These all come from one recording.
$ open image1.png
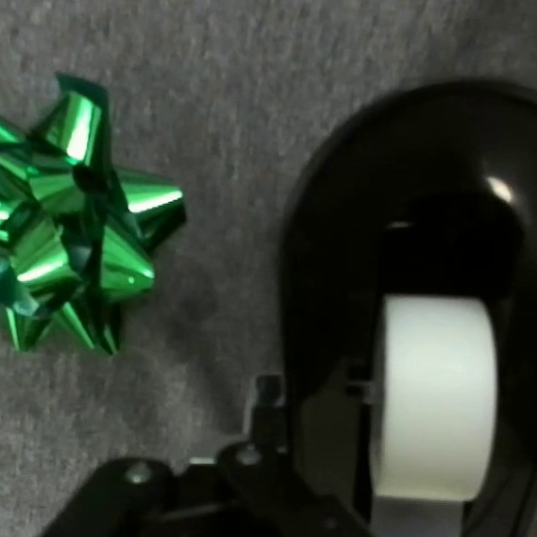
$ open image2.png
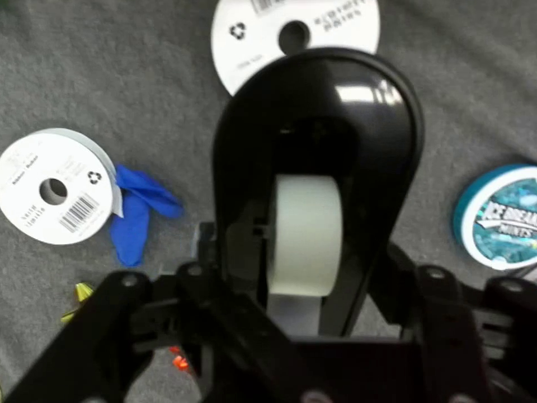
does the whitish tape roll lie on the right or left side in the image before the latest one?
Right.

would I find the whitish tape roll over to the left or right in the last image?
Left.

